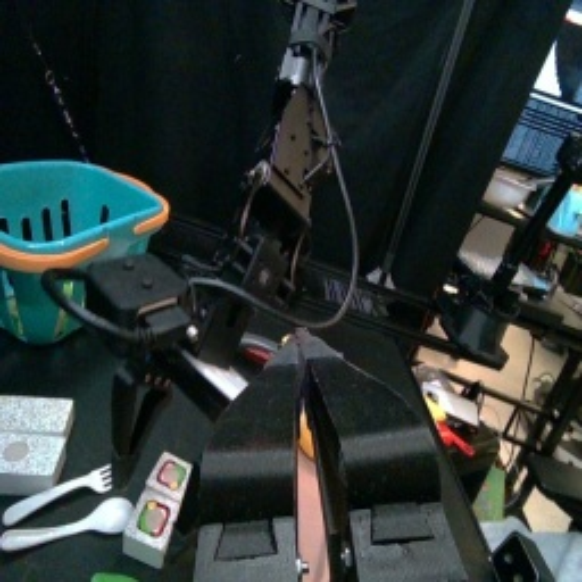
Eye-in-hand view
What is the distance between the camera and the spot at (383, 505)? Answer in mm.
71 millimeters
How far away does the spot at (398, 471) sit from the point where this was shot? Answer in mm.
71 millimeters
What is the distance between the camera and the spot at (248, 496)? Answer in mm.
69 millimeters
